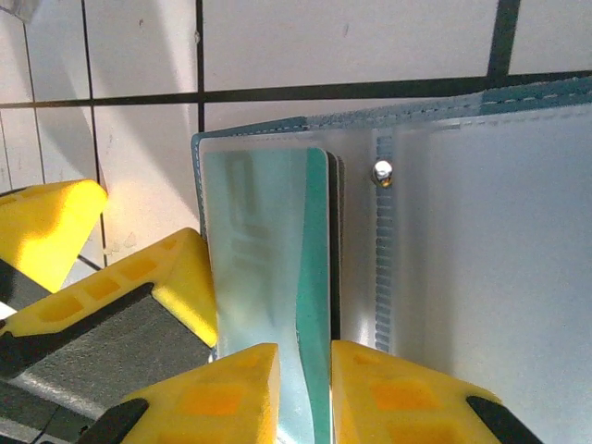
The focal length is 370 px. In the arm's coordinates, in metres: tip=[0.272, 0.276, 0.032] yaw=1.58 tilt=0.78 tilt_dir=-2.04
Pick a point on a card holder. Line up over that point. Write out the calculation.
Card holder: at (499, 259)
Spot straight below the gripper: (327, 346)
Gap right in the picture ≈ 0.040 m
Gap up in the picture ≈ 0.029 m
Picture right, in the arm's axes = (cos(yaw), sin(yaw)) = (cos(1.58), sin(1.58)) = (-0.009, 1.000)
Picture up, in the arm's axes = (-sin(yaw), cos(yaw)) = (-1.000, -0.009)
Move = gap right × picture right + gap up × picture up = 0.040 × (-0.009, 1.000) + 0.029 × (-1.000, -0.009) = (-0.029, 0.040) m
Goal = tip + move = (0.272, 0.276) + (-0.029, 0.040) = (0.243, 0.316) m
Distance to move = √((-0.029)² + 0.040²) = 0.049 m
Already lined up (within 0.02 m)? 0.049 ≥ 0.02, so no
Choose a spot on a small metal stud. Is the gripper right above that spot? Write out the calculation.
Small metal stud: at (381, 171)
Spot straight below the gripper: (327, 346)
Gap right in the picture ≈ 0.013 m
Gap up in the picture ≈ 0.047 m
Picture right, in the arm's axes = (cos(yaw), sin(yaw)) = (cos(1.58), sin(1.58)) = (-0.009, 1.000)
Picture up, in the arm's axes = (-sin(yaw), cos(yaw)) = (-1.000, -0.009)
Move = gap right × picture right + gap up × picture up = 0.013 × (-0.009, 1.000) + 0.047 × (-1.000, -0.009) = (-0.047, 0.013) m
Goal = tip + move = (0.272, 0.276) + (-0.047, 0.013) = (0.225, 0.289) m
Distance to move = √((-0.047)² + 0.013²) = 0.049 m
Lined up (within 0.02 m)? 0.049 ≥ 0.02, so no
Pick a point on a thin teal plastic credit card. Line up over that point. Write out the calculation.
Thin teal plastic credit card: at (264, 250)
Spot straight below the gripper: (327, 346)
Gap right in the picture ≈ -0.022 m
Gap up in the picture ≈ 0.025 m
Picture right, in the arm's axes = (cos(yaw), sin(yaw)) = (cos(1.58), sin(1.58)) = (-0.009, 1.000)
Picture up, in the arm's axes = (-sin(yaw), cos(yaw)) = (-1.000, -0.009)
Move = gap right × picture right + gap up × picture up = -0.022 × (-0.009, 1.000) + 0.025 × (-1.000, -0.009) = (-0.025, -0.022) m
Goal = tip + move = (0.272, 0.276) + (-0.025, -0.022) = (0.247, 0.254) m
Distance to move = √((-0.025)² + (-0.022)²) = 0.033 m
Already lined up (within 0.02 m)? 0.033 ≥ 0.02, so no
